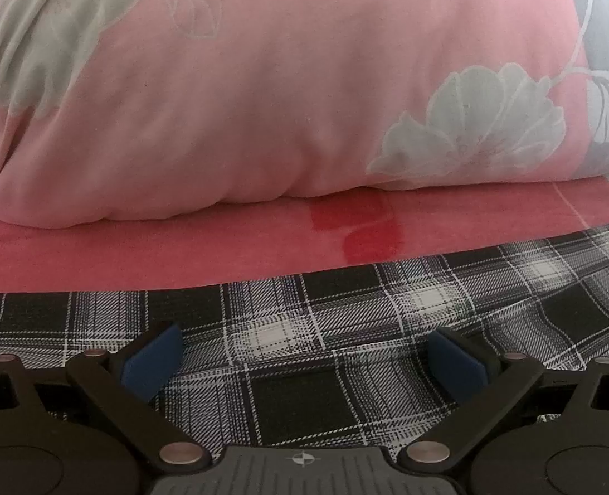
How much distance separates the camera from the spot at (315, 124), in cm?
18.0 cm
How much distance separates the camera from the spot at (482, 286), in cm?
16.8 cm
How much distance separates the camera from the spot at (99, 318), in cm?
14.6 cm
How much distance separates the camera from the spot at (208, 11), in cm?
14.3 cm
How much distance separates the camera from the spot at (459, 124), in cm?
18.8 cm
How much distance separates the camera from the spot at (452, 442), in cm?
6.5 cm
